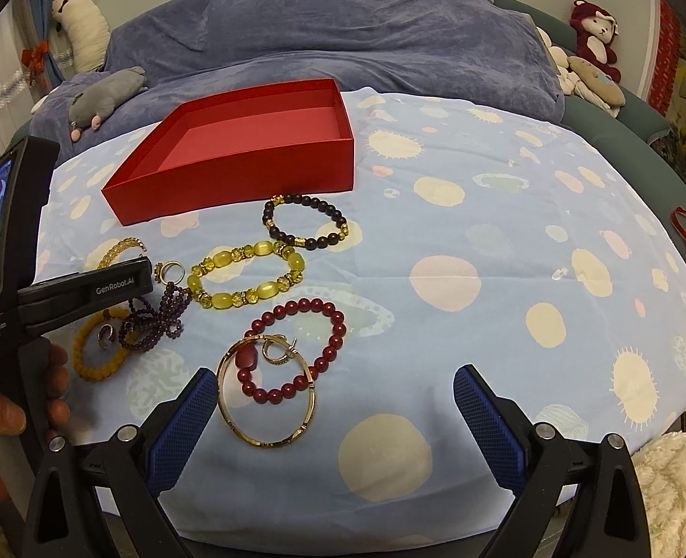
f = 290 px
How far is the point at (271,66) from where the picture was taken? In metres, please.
From the lens, the point at (271,66) is about 0.798 metres away.
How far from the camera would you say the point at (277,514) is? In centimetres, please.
The point at (277,514) sits 10.3 centimetres from the camera.
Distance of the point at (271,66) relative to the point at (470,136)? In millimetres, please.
Measured in 3D, the distance from the point at (470,136) to the point at (271,66) is 826 millimetres.
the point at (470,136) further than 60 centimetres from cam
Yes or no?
No
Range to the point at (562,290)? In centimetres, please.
The point at (562,290) sits 17.8 centimetres from the camera.
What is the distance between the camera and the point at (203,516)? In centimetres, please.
The camera sees the point at (203,516) at a depth of 9.8 centimetres.
